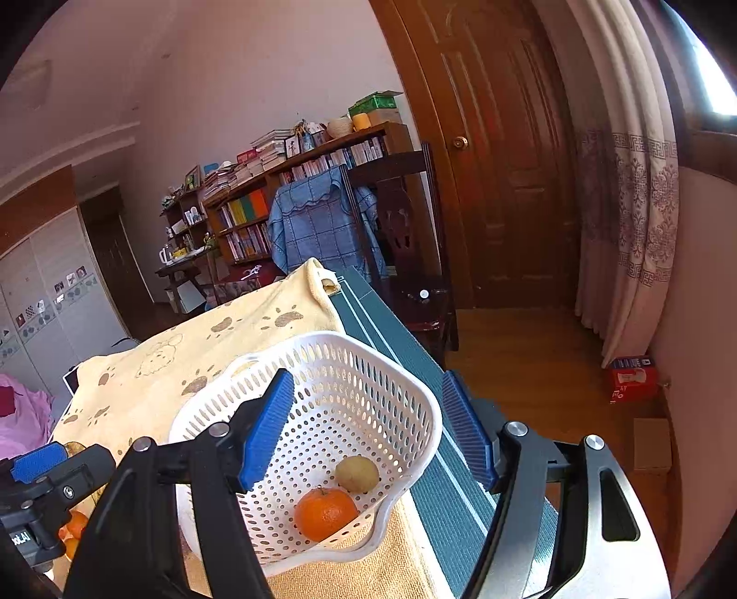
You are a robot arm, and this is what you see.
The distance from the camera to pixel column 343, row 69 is 1.18 m.
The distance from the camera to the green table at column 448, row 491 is 0.16 m.
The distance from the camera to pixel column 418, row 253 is 1.23 m.
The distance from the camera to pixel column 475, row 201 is 1.30 m.
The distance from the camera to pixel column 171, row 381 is 0.34 m.
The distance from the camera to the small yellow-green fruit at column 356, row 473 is 0.16 m.
